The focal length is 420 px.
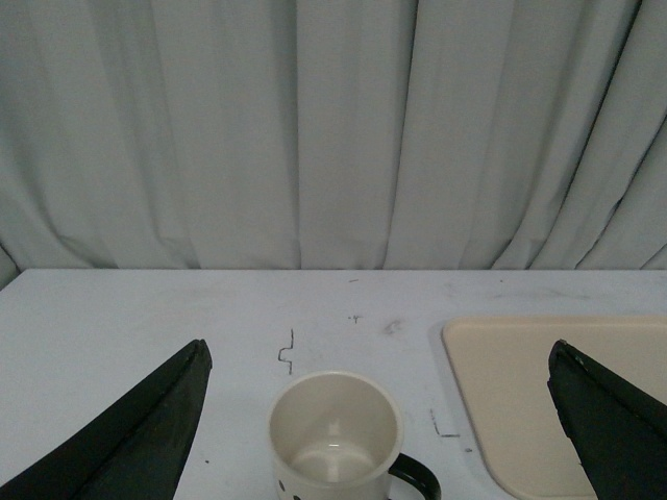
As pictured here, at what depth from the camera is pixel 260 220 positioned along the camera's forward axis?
542 millimetres

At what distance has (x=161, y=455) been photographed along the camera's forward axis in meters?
0.078

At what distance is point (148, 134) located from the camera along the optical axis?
1.562 ft

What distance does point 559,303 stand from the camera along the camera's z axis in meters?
0.551

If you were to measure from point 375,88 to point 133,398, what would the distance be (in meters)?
0.426

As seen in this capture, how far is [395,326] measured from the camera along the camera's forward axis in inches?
19.85

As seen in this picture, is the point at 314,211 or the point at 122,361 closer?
the point at 122,361

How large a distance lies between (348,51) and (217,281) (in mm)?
342

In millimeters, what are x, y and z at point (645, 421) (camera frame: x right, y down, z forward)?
(55, 29, 73)

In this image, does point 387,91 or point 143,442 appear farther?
point 387,91

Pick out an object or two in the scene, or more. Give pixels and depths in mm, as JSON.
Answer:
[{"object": "mug", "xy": [336, 431], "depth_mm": 360}, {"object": "handle", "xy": [416, 480], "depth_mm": 267}]

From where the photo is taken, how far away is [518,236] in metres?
0.579

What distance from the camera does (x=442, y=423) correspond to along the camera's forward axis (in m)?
0.384

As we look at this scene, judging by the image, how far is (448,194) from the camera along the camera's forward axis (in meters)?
0.524

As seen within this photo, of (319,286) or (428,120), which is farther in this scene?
(319,286)

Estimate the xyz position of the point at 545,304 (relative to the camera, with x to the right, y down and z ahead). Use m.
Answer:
(0.281, 0.064, 0.548)

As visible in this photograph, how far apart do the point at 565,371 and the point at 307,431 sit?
290mm

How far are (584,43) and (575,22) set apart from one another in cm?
2.3
